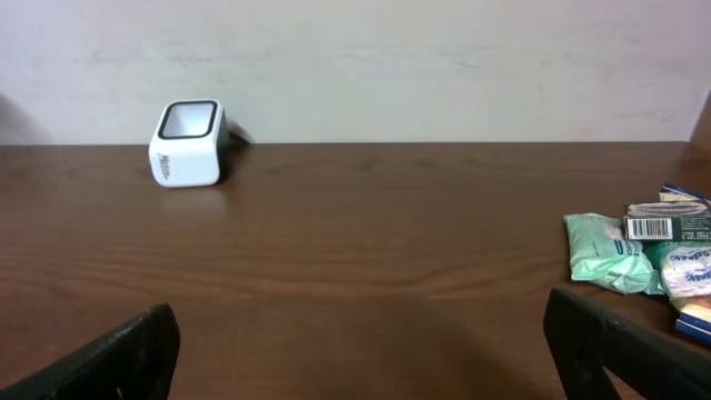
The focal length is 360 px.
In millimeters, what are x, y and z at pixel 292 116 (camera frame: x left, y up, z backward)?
(93, 129, -564)

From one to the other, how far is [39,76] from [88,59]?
3.59 inches

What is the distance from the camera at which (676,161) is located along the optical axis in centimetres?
52.8

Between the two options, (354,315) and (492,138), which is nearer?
(354,315)

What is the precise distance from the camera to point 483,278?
34.0 cm

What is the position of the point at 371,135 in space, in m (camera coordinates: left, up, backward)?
(-0.031, 0.102, -0.579)

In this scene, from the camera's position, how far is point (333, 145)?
0.609 m

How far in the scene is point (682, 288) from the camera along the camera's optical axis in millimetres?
286

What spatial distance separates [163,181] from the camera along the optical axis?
0.464m

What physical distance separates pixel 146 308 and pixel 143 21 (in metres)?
0.408

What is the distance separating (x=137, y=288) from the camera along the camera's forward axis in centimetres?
33.3

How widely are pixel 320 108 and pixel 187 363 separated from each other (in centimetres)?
39.7

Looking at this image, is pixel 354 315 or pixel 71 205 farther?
pixel 71 205

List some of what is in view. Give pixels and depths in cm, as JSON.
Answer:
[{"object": "scanner", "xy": [188, 143], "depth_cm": 44.4}]

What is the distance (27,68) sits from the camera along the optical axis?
54.3 centimetres

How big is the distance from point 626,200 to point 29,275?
671mm

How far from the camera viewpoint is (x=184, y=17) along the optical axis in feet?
1.627

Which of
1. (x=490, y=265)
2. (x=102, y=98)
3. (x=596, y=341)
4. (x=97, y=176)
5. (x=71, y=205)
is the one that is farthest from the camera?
(x=102, y=98)
